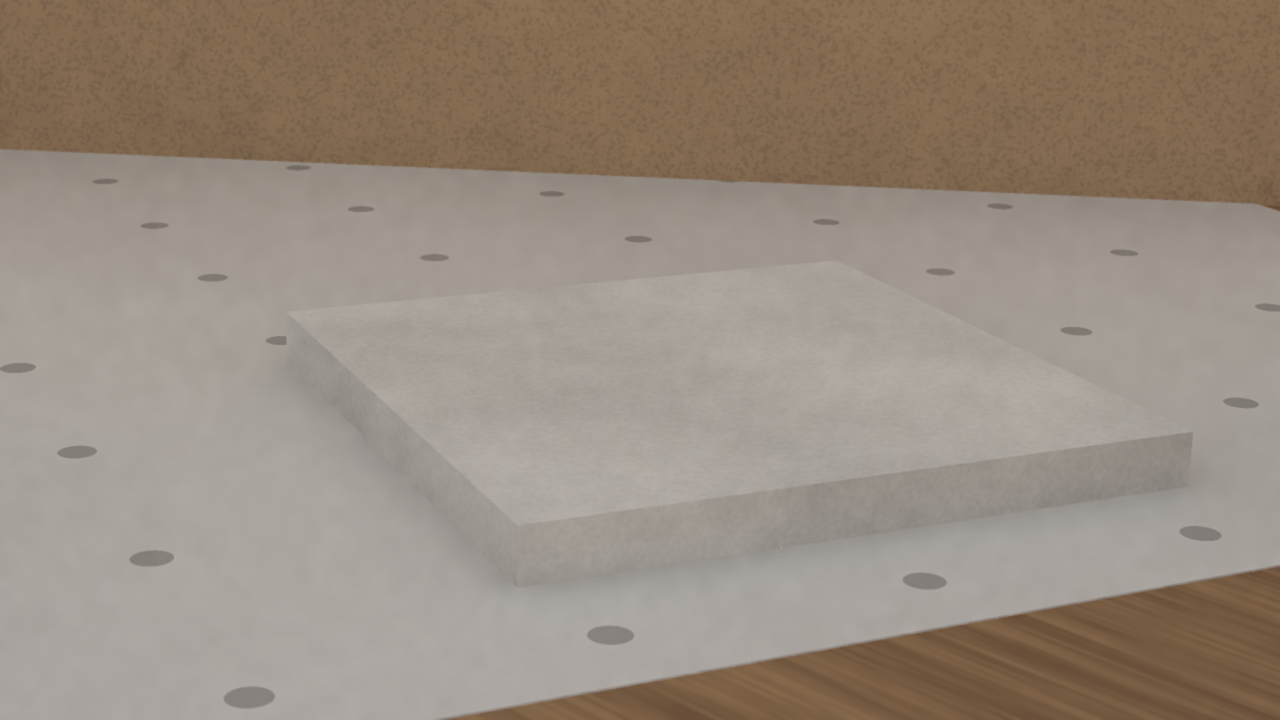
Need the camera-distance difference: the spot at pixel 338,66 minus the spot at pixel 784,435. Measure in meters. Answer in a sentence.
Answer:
The depth gap between the spot at pixel 784,435 and the farther spot at pixel 338,66 is 0.185 meters.
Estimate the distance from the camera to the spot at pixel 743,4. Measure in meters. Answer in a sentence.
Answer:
The spot at pixel 743,4 is at a depth of 0.465 meters.
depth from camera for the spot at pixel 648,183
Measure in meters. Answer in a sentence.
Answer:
The spot at pixel 648,183 is at a depth of 0.471 meters.
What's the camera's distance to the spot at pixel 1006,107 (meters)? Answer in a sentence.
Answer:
The depth of the spot at pixel 1006,107 is 0.466 meters.
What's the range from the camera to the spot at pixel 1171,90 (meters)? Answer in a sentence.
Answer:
From the lens, the spot at pixel 1171,90 is about 0.462 meters away.
